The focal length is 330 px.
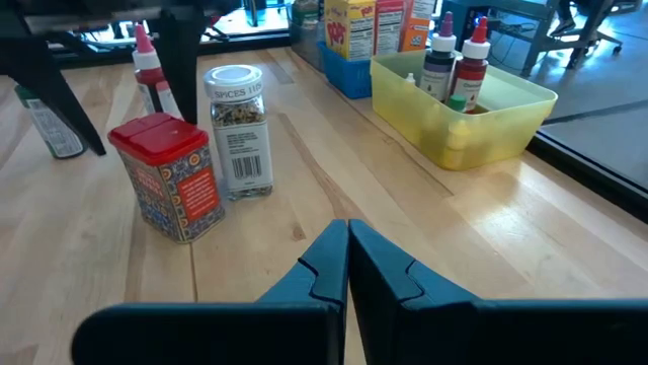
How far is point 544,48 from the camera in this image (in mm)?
2686

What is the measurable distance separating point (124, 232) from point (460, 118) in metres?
0.302

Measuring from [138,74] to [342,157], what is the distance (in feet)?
0.751

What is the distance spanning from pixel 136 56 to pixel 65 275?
21.5 cm

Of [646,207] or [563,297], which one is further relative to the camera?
[646,207]

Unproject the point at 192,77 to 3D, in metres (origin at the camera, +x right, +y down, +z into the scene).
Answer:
(-0.095, -0.077, 0.242)

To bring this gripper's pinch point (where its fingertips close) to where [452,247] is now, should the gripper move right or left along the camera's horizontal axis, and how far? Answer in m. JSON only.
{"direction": "right", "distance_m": 0.090}

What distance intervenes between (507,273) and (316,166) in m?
0.193

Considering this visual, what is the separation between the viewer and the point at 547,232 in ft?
0.879

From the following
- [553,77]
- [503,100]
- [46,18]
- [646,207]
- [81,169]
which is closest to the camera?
[46,18]

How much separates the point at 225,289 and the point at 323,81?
387mm

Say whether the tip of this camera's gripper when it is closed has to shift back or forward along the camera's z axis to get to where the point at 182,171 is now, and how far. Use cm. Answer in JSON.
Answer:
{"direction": "forward", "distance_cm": 11.6}

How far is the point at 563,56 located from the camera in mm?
3065

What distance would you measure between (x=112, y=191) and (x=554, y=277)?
0.374 meters

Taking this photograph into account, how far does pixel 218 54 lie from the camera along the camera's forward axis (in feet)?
2.102

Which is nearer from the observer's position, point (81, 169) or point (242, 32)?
point (81, 169)

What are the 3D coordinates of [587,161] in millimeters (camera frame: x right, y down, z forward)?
(262, -21, 321)

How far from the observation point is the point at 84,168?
33.5 cm

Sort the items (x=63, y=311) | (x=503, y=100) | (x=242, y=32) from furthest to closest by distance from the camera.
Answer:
1. (x=242, y=32)
2. (x=503, y=100)
3. (x=63, y=311)

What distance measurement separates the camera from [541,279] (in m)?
0.232

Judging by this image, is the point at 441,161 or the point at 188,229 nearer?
the point at 188,229

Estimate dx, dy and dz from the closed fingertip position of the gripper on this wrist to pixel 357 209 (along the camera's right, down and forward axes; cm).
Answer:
(2.1, 0.5, 18.1)

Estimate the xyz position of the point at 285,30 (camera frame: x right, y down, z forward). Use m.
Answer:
(-0.077, -0.316, 0.686)

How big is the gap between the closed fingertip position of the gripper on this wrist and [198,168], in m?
0.163

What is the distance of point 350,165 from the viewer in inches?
13.48

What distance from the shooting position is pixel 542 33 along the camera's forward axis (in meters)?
2.538

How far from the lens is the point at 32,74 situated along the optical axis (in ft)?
0.582
